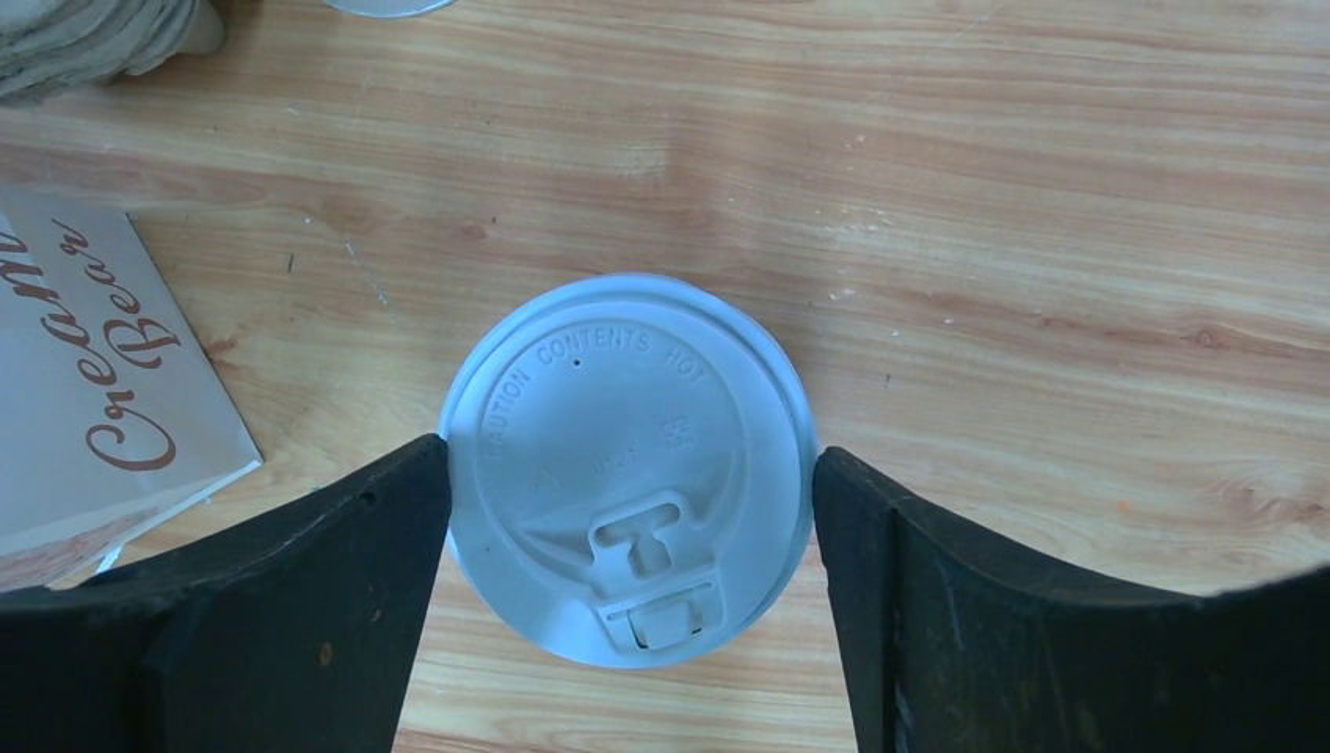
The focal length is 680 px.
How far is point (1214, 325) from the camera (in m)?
0.232
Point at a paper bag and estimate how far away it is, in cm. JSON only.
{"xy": [126, 440], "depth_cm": 20.1}
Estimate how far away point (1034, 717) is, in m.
0.062
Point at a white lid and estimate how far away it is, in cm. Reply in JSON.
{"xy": [625, 422], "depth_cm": 13.8}
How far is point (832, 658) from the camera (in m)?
0.247
